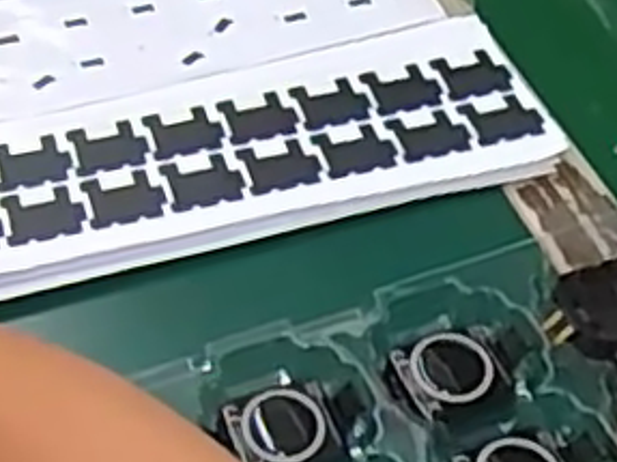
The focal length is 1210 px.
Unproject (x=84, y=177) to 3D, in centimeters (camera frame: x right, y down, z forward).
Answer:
(-9.0, -2.2, 48.2)

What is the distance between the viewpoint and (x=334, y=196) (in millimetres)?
485

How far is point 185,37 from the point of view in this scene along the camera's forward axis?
54.1cm

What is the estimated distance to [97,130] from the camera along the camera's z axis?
502 mm

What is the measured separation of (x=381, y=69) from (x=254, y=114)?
0.208 ft

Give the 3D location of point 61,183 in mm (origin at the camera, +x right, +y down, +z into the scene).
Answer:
(-99, -19, 480)

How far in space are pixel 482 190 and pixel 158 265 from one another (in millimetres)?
137

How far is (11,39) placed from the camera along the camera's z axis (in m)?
0.533

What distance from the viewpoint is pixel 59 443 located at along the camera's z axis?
327 millimetres

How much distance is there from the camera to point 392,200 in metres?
0.492

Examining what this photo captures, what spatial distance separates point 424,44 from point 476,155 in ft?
0.237

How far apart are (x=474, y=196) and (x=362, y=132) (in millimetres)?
53

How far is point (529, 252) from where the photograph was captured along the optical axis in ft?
1.500

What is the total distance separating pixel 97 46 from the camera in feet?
1.747

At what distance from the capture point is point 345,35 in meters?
0.551

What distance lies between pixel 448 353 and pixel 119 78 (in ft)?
0.621

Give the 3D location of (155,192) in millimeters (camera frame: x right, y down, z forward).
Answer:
(-61, -15, 481)

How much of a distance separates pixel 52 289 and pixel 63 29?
146 millimetres
